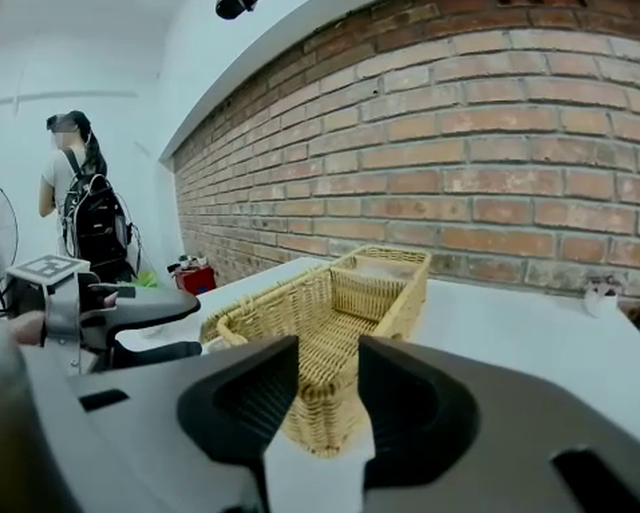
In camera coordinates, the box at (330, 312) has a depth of 299 mm.
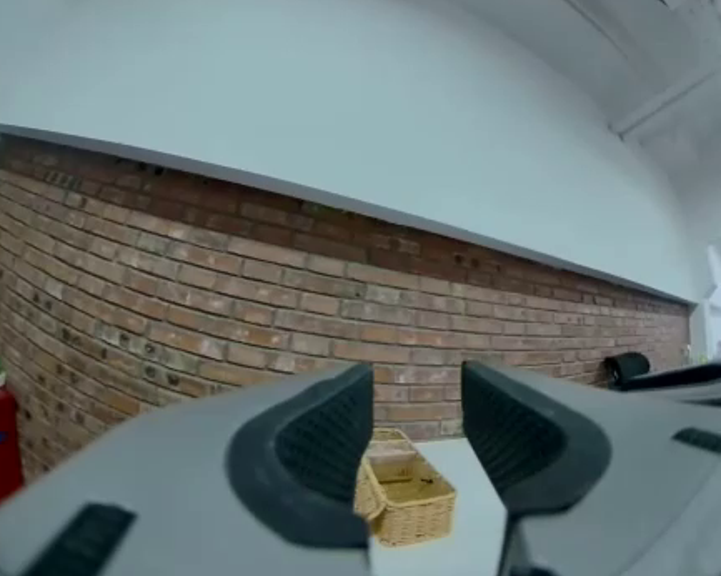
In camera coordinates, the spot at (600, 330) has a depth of 948 mm.
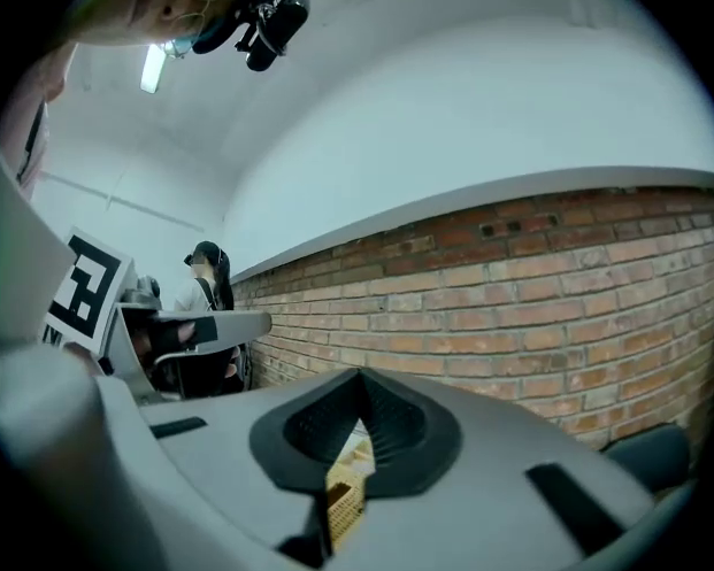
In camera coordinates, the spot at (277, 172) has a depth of 960 mm.
